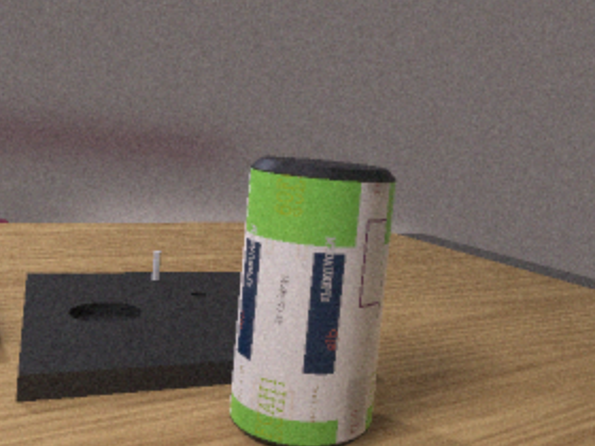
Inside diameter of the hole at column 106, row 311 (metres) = 0.04
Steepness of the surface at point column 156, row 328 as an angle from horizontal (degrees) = 0
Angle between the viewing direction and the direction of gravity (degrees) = 82
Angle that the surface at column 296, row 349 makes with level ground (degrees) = 90
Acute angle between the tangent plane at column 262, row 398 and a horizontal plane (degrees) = 90
